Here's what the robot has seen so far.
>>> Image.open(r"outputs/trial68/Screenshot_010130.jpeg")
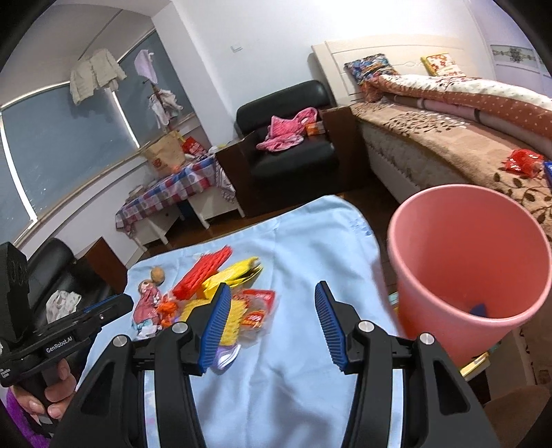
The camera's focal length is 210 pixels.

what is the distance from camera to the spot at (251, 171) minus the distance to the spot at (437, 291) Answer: About 102.3 centimetres.
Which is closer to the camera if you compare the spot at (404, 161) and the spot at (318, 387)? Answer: The spot at (318, 387).
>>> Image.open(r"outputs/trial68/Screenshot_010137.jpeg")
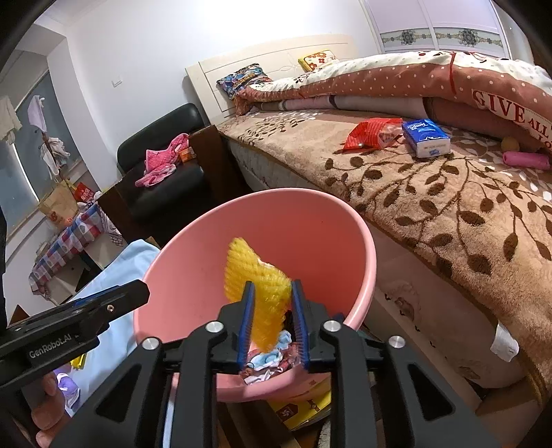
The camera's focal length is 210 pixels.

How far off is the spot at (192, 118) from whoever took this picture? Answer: About 144.0 centimetres.
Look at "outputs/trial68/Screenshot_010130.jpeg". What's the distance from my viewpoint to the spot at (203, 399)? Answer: About 16.7 centimetres.
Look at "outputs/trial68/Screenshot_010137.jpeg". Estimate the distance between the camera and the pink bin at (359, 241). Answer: About 15.6 centimetres.
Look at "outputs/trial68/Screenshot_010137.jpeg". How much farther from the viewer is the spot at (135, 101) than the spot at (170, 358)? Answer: About 122.8 centimetres.
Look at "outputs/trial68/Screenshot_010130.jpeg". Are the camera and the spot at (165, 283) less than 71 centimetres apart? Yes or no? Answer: Yes.
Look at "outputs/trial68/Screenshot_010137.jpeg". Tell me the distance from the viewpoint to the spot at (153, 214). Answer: About 117.7 centimetres.
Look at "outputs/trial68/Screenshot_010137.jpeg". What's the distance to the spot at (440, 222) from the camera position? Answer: About 16.1 centimetres.
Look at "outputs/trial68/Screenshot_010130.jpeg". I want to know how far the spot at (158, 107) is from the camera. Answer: About 147.9 centimetres.
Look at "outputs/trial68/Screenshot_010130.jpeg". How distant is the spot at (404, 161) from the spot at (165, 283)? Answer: About 85.1 centimetres.
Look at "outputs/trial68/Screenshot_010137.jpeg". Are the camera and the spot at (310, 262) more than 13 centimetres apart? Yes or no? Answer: Yes.
